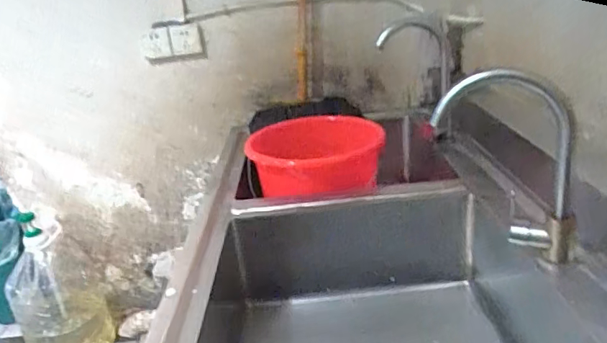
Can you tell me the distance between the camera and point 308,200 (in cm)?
101.6

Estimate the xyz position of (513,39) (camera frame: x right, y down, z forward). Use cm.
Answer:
(59.4, -37.4, 136.1)

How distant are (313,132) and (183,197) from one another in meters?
0.684

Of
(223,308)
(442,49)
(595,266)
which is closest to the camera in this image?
(595,266)

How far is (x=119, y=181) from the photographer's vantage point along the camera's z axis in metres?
1.727

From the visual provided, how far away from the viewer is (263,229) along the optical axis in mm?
1011

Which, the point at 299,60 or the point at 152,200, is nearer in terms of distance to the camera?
the point at 299,60

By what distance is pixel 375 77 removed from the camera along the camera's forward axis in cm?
168.3

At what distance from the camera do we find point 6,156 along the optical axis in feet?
5.292

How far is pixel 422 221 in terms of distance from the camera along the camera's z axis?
3.321 ft

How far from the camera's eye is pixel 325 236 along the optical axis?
3.352 feet

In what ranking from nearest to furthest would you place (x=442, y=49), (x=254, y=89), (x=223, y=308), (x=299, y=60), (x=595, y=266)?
(x=595, y=266) → (x=223, y=308) → (x=442, y=49) → (x=299, y=60) → (x=254, y=89)

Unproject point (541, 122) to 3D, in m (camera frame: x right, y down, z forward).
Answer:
(0.478, -0.099, 0.967)

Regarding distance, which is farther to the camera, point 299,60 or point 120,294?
point 120,294

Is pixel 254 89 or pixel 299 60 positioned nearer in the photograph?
pixel 299 60

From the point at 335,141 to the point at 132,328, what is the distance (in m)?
1.207

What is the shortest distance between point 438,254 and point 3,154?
1440mm

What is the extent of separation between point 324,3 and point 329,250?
2.394ft

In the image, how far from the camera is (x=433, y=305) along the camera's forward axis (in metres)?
1.000

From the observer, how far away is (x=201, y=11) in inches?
63.42

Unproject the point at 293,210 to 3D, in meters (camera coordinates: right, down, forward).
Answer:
(-0.022, 0.083, 1.009)

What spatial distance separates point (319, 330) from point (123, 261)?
3.524 ft

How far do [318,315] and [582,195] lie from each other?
562mm
